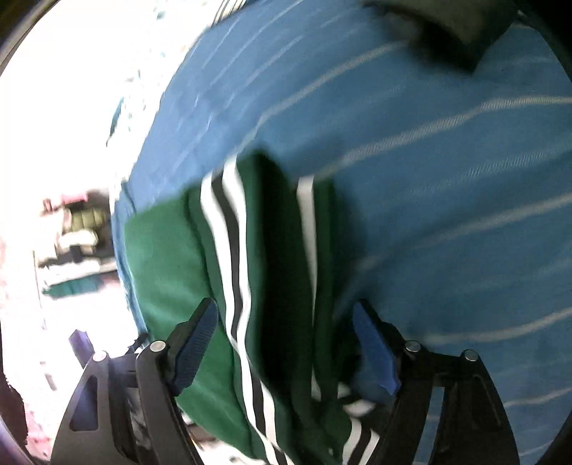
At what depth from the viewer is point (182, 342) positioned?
7.9 cm

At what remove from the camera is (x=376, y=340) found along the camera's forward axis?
84 millimetres

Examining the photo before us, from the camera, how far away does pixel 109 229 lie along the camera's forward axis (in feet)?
5.33

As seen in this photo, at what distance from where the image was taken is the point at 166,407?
4.4cm

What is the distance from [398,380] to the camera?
58 millimetres

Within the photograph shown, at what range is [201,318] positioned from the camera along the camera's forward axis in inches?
3.98

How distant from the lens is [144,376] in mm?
54

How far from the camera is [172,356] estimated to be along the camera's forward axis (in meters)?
0.07
